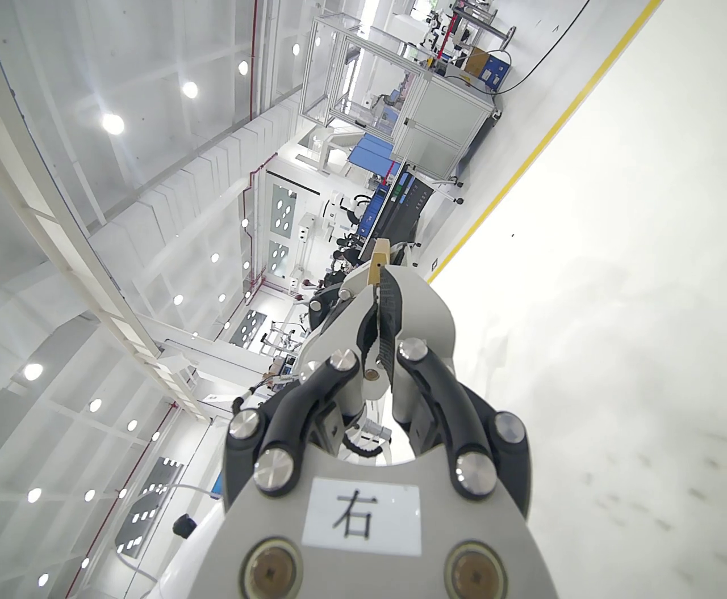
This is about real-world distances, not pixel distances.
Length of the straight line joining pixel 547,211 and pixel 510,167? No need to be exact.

206 cm.

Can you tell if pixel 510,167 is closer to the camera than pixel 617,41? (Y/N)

N.

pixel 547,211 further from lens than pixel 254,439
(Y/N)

Y.

